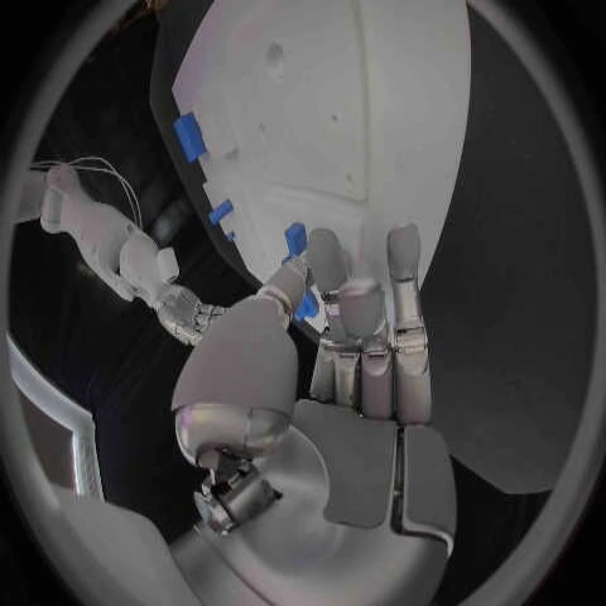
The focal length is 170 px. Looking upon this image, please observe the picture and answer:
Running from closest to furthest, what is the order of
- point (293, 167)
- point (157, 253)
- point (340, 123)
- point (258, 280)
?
point (340, 123), point (293, 167), point (157, 253), point (258, 280)

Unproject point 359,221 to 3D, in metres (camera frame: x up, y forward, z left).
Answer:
(0.050, 0.122, -0.041)

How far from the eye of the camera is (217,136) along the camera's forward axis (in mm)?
137

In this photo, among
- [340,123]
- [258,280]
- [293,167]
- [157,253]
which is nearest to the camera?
[340,123]

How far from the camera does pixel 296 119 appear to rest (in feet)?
0.321

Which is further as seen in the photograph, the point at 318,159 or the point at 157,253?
the point at 157,253

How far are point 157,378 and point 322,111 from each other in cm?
156.0

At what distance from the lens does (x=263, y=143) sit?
0.131 metres

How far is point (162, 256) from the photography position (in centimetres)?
24.3

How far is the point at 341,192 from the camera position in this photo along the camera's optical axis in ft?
0.381

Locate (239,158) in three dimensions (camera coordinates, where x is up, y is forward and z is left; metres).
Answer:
(0.138, 0.167, 0.079)

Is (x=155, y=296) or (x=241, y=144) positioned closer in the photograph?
(x=241, y=144)

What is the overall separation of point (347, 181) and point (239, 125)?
129mm

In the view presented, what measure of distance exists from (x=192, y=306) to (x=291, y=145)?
1.058 ft

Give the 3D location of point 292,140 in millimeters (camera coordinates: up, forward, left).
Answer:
(103, 112, 10)

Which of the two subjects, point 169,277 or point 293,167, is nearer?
point 293,167

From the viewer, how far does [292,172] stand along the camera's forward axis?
13.4 cm

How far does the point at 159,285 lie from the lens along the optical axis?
25.5cm

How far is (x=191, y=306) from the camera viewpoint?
0.315m

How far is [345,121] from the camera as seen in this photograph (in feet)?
0.265

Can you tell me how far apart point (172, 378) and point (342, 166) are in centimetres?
147.3

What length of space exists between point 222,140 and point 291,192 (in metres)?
0.095

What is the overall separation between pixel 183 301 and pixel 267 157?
29.0 cm
